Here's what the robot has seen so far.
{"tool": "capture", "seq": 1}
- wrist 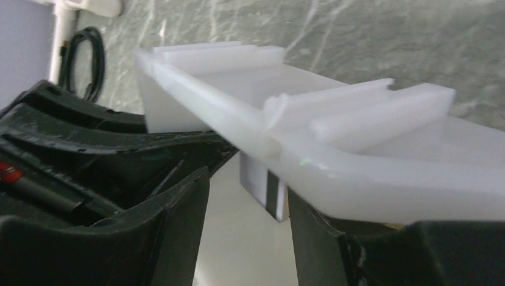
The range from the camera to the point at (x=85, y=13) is 480 millimetres.
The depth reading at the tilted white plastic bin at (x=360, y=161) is 67 millimetres.
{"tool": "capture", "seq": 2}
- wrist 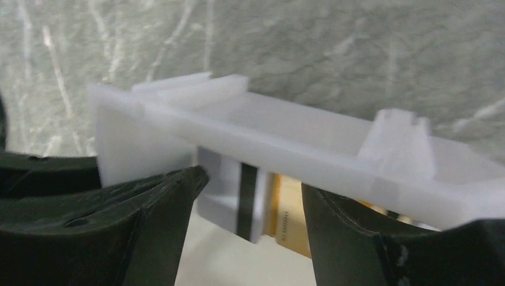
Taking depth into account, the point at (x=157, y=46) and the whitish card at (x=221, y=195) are 131 millimetres apart.
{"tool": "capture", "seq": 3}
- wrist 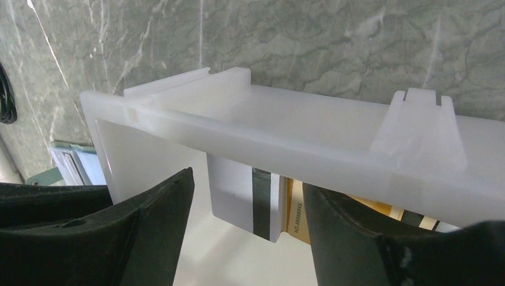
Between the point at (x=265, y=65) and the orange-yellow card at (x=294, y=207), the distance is 85 millimetres.
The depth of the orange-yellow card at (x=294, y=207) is 158 millimetres.
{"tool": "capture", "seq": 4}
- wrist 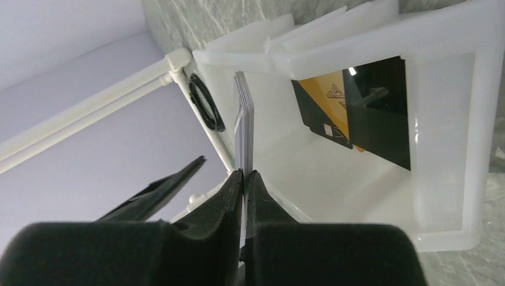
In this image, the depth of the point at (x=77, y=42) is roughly 743 millimetres.
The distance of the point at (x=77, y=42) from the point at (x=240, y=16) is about 681 millimetres.
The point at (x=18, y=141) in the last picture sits 478 millimetres from the camera.
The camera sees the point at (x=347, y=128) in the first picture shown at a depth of 83 millimetres.
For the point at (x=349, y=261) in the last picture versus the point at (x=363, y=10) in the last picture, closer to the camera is the point at (x=349, y=261) in the last picture.
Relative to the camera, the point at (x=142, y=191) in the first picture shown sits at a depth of 163 millimetres.
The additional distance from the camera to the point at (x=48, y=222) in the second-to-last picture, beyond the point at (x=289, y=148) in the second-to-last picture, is 54 millimetres.
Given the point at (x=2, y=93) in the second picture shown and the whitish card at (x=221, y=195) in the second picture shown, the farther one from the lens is the point at (x=2, y=93) in the second picture shown.
